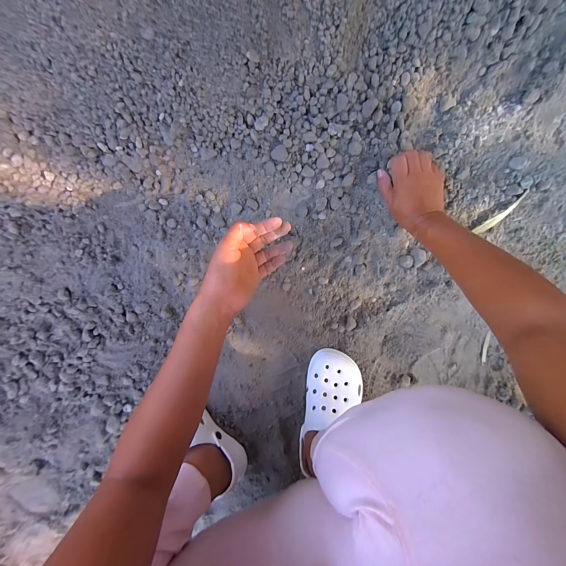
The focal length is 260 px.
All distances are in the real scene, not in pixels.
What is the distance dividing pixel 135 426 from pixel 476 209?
0.629 metres

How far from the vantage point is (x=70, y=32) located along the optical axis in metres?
0.355

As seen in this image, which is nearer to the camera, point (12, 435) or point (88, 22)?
point (88, 22)

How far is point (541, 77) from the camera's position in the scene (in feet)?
1.410

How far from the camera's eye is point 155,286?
50.7 centimetres

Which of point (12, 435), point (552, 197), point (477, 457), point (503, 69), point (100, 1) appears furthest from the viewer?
point (12, 435)

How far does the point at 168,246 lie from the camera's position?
1.605 feet

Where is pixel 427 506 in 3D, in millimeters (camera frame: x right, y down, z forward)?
(76, 118, 135)

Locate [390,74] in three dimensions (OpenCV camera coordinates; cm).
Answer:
(17.4, -33.7, 41.5)

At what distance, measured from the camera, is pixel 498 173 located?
0.464 m

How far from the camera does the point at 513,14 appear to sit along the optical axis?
0.390 metres

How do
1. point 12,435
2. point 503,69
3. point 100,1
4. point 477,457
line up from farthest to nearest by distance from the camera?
point 12,435
point 503,69
point 100,1
point 477,457

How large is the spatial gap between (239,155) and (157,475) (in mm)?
459

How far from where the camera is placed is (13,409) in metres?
0.524

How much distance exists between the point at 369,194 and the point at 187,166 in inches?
12.96

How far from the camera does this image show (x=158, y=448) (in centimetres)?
27.9

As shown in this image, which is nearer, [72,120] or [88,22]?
[88,22]

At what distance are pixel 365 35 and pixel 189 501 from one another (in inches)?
28.94

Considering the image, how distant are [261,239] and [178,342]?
17.6 cm

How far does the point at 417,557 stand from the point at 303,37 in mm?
548

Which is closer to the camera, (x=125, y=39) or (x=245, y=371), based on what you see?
(x=125, y=39)

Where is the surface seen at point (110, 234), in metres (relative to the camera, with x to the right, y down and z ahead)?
(-0.330, -0.092, 0.493)

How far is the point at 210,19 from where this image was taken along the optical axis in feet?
1.111
